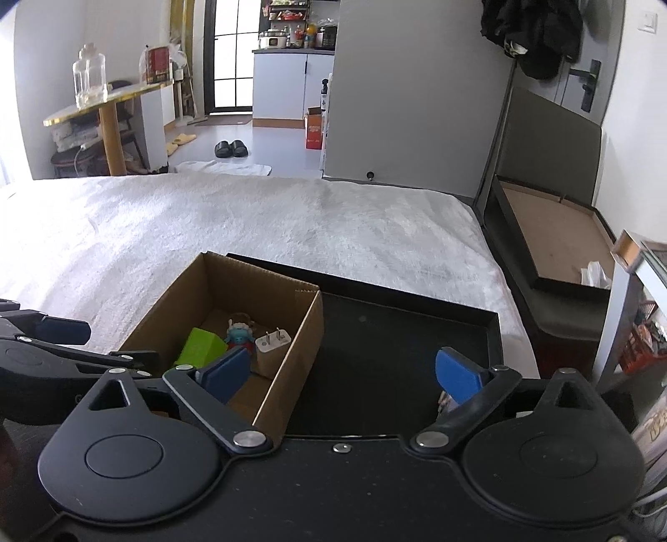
closest to cam between the surface at (396, 33) and the surface at (189, 116)? The surface at (396, 33)
How far is the surface at (124, 72) located from the surface at (327, 311)? Use cm. Round it. 181 centimeters
Depth of the surface at (310, 96) from the viewer? Use cm. Round it. 228 centimeters
Can you tell how far the surface at (526, 365) is from the camera? Use cm. Round it. 36 centimeters
